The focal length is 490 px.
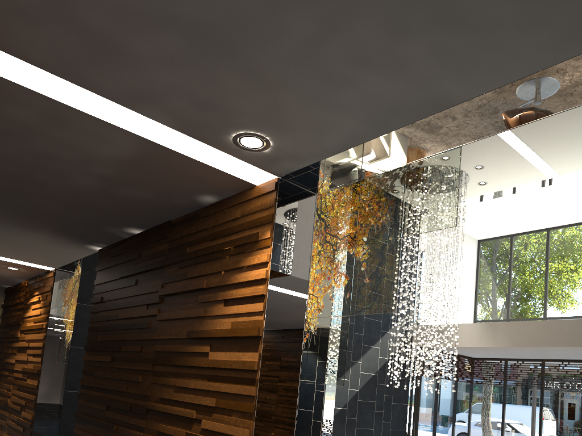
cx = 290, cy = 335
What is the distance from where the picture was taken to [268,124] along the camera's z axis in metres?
2.25

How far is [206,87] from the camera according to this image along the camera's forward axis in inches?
79.3

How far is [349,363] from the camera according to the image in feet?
31.5

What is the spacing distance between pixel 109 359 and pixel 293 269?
222 centimetres

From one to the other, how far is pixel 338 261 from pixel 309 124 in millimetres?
1941

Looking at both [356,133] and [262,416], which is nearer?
[356,133]

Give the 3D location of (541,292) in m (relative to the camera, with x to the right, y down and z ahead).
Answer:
(5.92, -1.01, 11.56)

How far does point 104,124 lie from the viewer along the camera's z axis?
7.86 feet

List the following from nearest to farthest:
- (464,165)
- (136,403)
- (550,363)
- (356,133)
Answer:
(356,133) → (136,403) → (464,165) → (550,363)

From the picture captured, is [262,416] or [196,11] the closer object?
[196,11]

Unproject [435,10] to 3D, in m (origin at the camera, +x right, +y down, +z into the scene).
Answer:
(0.44, -1.00, 1.50)

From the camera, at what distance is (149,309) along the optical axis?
12.6ft

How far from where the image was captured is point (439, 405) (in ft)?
38.1

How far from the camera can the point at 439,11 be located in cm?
151

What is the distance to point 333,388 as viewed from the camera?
30.5ft

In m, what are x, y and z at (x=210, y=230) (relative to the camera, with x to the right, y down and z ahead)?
(-0.55, -0.71, 3.31)

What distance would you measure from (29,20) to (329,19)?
41.5 inches

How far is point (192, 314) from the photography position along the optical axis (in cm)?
328

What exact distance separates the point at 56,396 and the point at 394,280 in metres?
4.55

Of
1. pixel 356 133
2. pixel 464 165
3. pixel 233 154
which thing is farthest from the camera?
pixel 464 165

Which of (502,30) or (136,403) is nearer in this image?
(502,30)

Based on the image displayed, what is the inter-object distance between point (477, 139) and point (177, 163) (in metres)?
1.58

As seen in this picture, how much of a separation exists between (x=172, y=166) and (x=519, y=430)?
1107 centimetres
